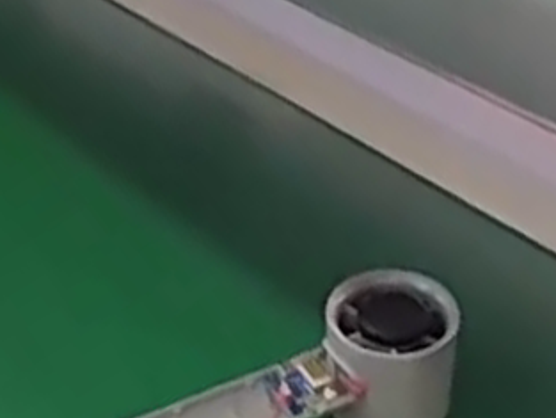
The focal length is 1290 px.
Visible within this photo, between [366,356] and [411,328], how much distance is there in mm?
23

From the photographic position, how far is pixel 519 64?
1.847m

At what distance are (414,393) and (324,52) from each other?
48.4 centimetres

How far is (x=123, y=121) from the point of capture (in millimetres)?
1324

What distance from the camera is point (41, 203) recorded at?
1.384 meters

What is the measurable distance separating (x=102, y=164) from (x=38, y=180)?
0.230ft

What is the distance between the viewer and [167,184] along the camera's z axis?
1380 mm

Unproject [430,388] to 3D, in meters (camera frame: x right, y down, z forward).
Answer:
(0.065, 0.077, 0.553)

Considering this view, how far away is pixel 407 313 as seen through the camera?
562 millimetres

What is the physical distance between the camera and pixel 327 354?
1.853 ft

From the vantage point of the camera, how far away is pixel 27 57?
1253 millimetres

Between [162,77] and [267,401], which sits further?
[162,77]

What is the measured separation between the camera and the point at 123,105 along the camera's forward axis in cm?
129.9

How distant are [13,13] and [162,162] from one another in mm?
239

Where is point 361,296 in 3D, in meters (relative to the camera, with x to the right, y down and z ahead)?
(0.037, 0.038, 0.570)

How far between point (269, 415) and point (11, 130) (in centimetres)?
85.6

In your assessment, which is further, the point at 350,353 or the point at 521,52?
the point at 521,52

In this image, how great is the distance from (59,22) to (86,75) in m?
0.081

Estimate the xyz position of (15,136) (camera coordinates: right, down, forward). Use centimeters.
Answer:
(-27.5, -7.6, 133.8)

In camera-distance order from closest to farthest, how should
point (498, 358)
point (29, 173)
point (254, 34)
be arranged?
point (498, 358)
point (254, 34)
point (29, 173)

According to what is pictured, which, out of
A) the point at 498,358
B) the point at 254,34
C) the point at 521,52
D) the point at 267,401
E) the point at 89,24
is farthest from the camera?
the point at 521,52

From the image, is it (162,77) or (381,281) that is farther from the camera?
(162,77)

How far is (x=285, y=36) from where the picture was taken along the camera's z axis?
97.2cm
